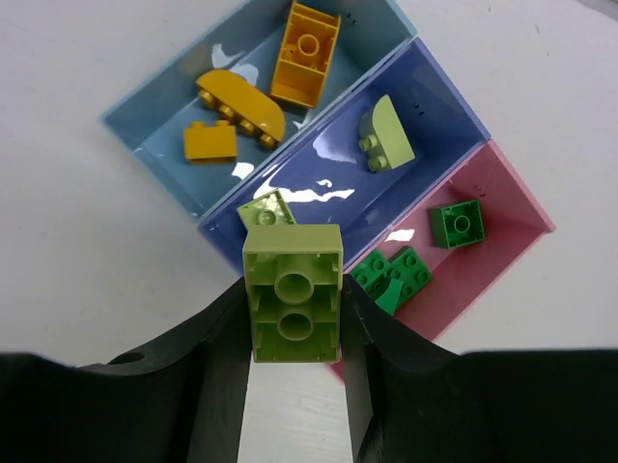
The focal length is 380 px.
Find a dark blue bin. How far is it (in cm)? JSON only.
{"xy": [430, 101], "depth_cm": 24.5}
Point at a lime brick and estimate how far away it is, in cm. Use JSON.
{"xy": [292, 265], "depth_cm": 12.8}
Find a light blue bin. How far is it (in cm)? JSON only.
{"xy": [146, 130], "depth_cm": 25.0}
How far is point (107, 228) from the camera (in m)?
0.265
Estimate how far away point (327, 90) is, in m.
0.281
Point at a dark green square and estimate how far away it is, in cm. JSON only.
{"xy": [456, 225], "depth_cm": 29.4}
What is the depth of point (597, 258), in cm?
33.7
